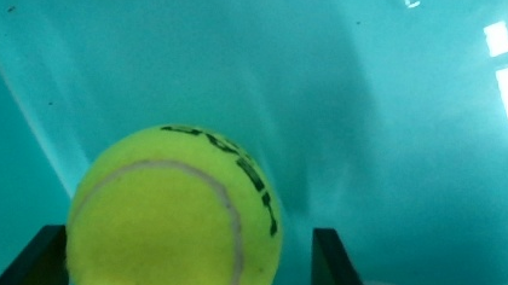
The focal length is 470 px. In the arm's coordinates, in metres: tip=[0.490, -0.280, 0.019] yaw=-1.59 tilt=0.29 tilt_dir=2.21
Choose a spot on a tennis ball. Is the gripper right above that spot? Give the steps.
Tennis ball: pixel (174, 254)
Where the gripper would land: (193, 243)
Error right in the picture ~ 0.006 m (measured in the arm's xy plane; from this camera angle, the point appears left of the landing spot)
Error up in the picture ~ 0.022 m (measured in the arm's xy plane; from this camera angle, the point appears below the landing spot)
Picture right, in the arm's axes = (cos(yaw), sin(yaw)) = (cos(-1.59), sin(-1.59)) = (-0.019, -1.000)
Picture up, in the arm's axes = (-sin(yaw), cos(yaw)) = (1.000, -0.019)
Move = error right * picture right + error up * picture up = 0.006 * (-0.019, -1.000) + 0.022 * (1.000, -0.019) = (0.022, -0.006) m
New position = tip + move = (0.490, -0.280) + (0.022, -0.006) = (0.512, -0.286) m
Distance to move = sqrt(0.022**2 + (-0.006)**2) = 0.023 m
Lined up (within 0.02 m)? 0.023 >= 0.02, so no
